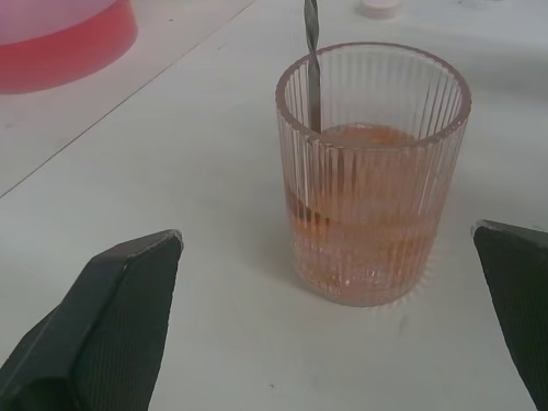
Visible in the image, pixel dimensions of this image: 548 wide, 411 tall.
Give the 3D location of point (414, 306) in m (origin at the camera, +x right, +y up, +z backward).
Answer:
(0.064, -0.046, -0.196)

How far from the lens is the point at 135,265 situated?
0.248ft

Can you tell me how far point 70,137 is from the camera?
32.0 cm

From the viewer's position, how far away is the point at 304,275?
0.208 metres

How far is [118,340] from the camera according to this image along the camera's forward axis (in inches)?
2.66

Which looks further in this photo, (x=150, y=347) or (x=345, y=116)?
(x=345, y=116)

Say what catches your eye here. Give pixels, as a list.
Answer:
- glass (370, 172)

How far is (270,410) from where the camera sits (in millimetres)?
171

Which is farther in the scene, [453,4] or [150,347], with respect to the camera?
[453,4]

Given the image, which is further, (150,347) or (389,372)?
(389,372)

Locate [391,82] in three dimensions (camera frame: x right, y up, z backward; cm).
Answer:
(5.0, 5.2, -18.3)

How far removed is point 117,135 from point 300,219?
19.1 centimetres

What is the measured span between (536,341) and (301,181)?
10.1 cm

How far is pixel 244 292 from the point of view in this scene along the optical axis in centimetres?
21.1

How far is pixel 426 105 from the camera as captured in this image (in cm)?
17.4

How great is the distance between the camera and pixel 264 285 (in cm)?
21.3

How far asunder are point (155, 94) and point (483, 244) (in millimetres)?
305
